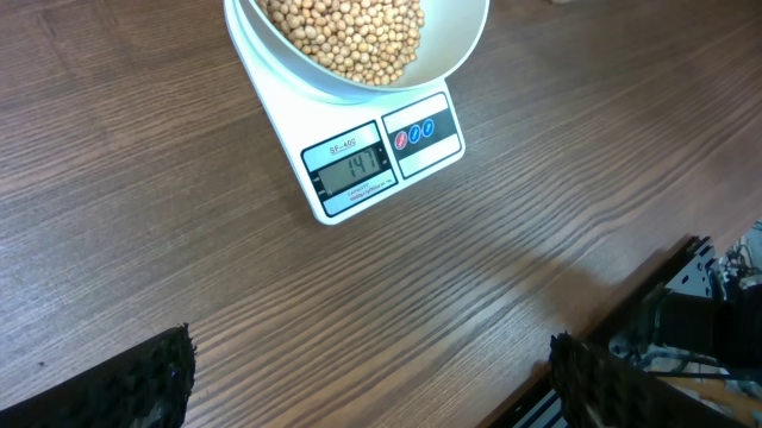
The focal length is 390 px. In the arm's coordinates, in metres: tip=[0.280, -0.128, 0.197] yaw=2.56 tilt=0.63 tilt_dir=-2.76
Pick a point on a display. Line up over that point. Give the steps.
Display: pixel (358, 167)
Where the gripper would land: (272, 271)
Offset right in the picture ≈ 0.062 m
Offset up in the picture ≈ 0.081 m
Picture right, in the arm's axes = (cos(yaw), sin(yaw)) = (cos(2.56), sin(2.56)) = (-0.836, 0.549)
Picture up, in the arm's axes = (-sin(yaw), cos(yaw)) = (-0.549, -0.836)
Move = offset right · picture right + offset up · picture up = 0.062 · (-0.836, 0.549) + 0.081 · (-0.549, -0.836) = (-0.096, -0.034) m
Target = tip + move = (0.280, -0.128) + (-0.096, -0.034) = (0.184, -0.162) m
Distance to move = √((-0.096)² + (-0.034)²) = 0.102 m
Lined up before the move (within 0.02 m)? 0.102 ≥ 0.02, so no
